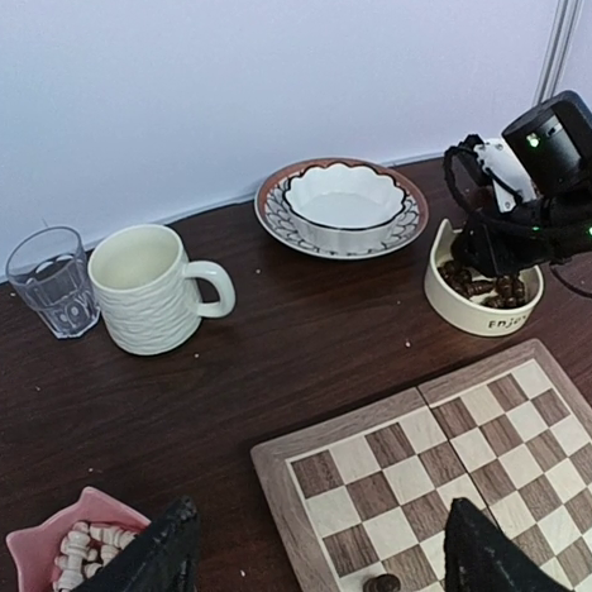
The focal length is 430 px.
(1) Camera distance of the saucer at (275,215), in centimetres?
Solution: I'd estimate 48.3 centimetres.
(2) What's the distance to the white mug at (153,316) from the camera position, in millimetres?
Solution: Approximately 350 millimetres.
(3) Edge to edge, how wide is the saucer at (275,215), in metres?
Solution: About 0.205 metres, judging by the image.
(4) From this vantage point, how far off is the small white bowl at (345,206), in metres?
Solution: It's roughly 0.518 metres from the lens.
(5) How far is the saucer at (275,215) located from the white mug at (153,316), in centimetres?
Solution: Straight line: 19.7 centimetres.
